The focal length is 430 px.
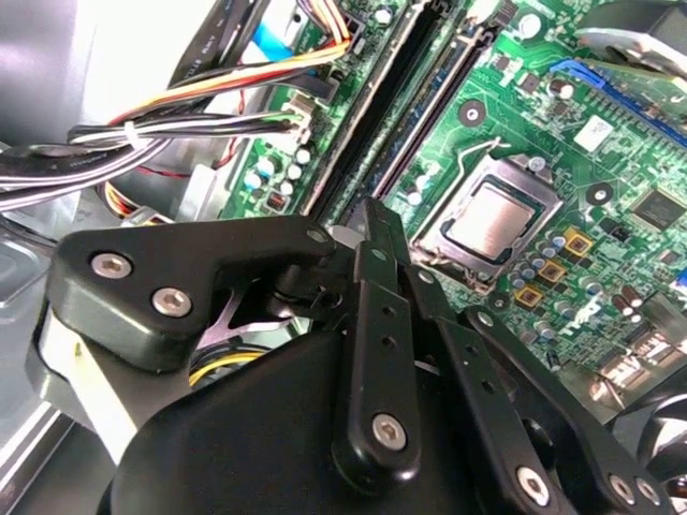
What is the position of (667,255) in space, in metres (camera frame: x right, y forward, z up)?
(0.166, 0.215, -0.001)

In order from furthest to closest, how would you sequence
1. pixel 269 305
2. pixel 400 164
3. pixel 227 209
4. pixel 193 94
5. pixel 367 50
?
pixel 227 209
pixel 400 164
pixel 367 50
pixel 193 94
pixel 269 305

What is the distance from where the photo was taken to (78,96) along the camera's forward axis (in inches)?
8.23

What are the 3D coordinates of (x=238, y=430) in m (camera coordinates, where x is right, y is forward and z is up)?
(-0.015, 0.062, -0.026)

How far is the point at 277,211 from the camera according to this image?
0.209 metres

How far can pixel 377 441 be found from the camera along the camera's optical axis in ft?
0.205

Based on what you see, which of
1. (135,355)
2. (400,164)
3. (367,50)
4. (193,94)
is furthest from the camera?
(400,164)

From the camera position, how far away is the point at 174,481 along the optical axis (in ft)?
0.170

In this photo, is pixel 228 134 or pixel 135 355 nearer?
pixel 135 355

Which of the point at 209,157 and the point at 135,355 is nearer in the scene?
the point at 135,355

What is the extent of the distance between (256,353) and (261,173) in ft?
0.308

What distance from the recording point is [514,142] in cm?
19.2

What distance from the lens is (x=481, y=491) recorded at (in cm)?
6.9

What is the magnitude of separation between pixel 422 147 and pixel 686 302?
0.168 metres

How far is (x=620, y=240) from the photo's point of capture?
0.663 ft

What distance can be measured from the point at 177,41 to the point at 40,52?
6.7 centimetres

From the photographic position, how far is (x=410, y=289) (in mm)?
123

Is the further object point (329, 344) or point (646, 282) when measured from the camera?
point (646, 282)

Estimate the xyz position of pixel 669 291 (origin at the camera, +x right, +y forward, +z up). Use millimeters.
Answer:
(175, 225, -20)

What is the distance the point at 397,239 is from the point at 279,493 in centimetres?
10.3

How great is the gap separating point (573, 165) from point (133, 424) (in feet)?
0.666

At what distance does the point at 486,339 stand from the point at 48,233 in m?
0.181

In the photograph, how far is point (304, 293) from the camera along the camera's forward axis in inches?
4.45
